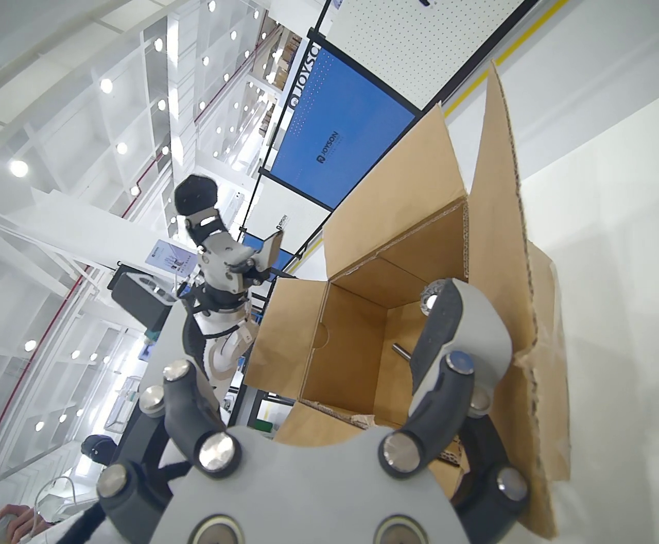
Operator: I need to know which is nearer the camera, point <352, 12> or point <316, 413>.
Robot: Point <316, 413>.
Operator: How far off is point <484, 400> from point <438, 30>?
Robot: Approximately 2.407 m.
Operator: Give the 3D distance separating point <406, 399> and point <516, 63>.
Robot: Approximately 2.063 m.
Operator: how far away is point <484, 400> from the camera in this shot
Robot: Approximately 0.075 m.
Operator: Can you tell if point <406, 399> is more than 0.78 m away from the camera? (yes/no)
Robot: No.
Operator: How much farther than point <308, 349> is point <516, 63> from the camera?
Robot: Approximately 0.896 m.
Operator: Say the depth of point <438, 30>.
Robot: Approximately 1.547 m.
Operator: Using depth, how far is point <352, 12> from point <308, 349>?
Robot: Approximately 2.293 m.
